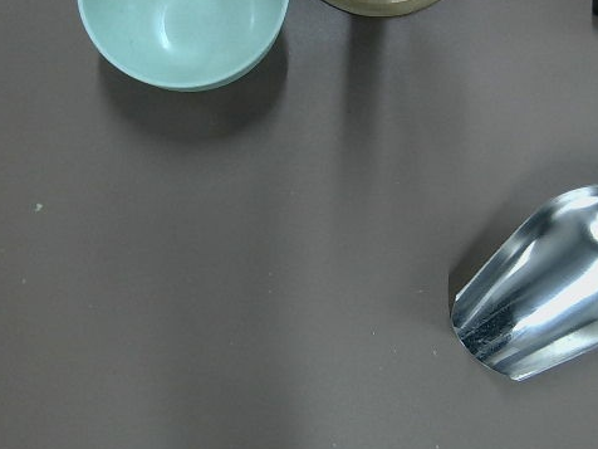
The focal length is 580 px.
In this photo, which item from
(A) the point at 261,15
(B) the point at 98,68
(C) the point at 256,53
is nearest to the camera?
(C) the point at 256,53

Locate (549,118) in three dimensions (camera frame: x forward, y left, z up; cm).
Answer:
(40.7, -18.0, 7.6)

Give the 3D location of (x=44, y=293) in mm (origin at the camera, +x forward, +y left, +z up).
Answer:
(417, 177, -48)

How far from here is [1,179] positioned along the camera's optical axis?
0.424 m

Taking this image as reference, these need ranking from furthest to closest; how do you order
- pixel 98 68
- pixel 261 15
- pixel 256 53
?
pixel 98 68, pixel 261 15, pixel 256 53

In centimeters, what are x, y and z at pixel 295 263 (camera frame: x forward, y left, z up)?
(40.9, 0.2, -2.7)

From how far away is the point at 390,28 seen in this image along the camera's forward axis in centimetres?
41.8

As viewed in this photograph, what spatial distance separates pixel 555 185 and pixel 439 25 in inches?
5.62

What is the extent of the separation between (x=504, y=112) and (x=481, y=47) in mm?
51

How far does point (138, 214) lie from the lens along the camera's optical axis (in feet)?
1.369

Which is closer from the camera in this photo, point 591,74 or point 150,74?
point 150,74

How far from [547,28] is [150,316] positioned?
0.352 m

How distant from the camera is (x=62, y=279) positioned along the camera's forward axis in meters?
0.417

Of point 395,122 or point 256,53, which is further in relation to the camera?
point 395,122

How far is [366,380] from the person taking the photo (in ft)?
1.317

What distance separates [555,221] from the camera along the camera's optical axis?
37.3cm

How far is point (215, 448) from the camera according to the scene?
1.324ft

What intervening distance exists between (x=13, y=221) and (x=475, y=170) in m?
0.329

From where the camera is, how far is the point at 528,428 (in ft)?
1.292

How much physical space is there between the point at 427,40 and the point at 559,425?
28.6 cm

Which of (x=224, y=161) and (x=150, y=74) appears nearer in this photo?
(x=150, y=74)

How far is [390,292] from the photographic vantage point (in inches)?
15.93

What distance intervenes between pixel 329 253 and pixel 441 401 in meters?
0.128
